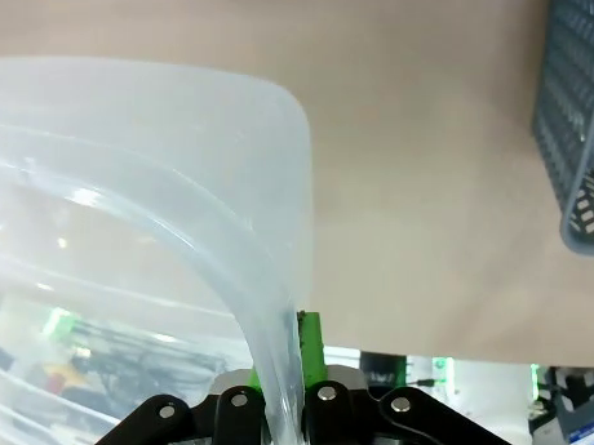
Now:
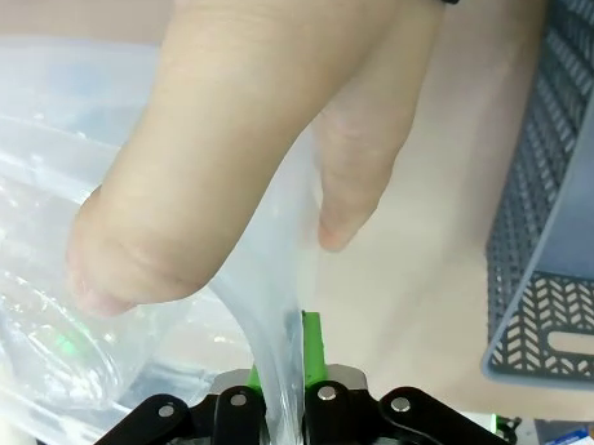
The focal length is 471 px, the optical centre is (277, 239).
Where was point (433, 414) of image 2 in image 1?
on the gripper
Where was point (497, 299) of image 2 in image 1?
[566, 147]
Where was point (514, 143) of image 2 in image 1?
out of view
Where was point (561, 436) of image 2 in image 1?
[586, 425]
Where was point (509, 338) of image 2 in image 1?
[580, 209]
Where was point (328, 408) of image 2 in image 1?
on the gripper
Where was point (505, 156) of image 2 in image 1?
[542, 6]
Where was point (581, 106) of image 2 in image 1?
out of view
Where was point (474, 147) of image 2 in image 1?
out of view
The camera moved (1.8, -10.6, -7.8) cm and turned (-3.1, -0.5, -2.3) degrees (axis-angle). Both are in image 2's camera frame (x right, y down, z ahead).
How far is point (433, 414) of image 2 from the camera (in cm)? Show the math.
Same point in image 1: it moves with the camera, so can't triangulate
Depth by eye ≈ 10.0 cm
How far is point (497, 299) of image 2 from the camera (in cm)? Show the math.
Same point in image 1: (566, 147)
Lens distortion: too large to triangulate
Depth by eye ≈ 31.8 cm
